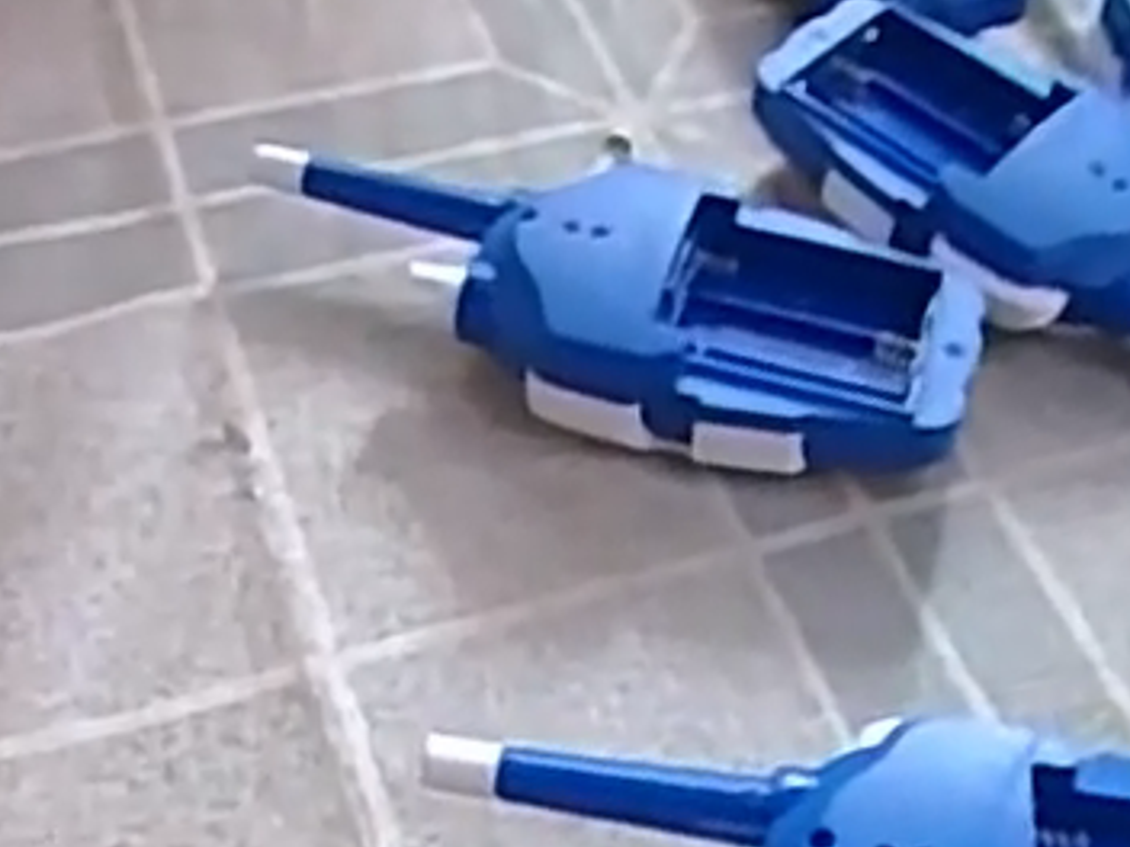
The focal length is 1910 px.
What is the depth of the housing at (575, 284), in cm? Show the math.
Edge pixels: (258, 151), (960, 431)
True size ≈ 16.9 cm
Apparent size = √((960 - 258)² + (431 - 151)²) = 756 px
Depth = focal length · true size / apparent size = 1910 · 16.9 / 756 = 42.7 cm
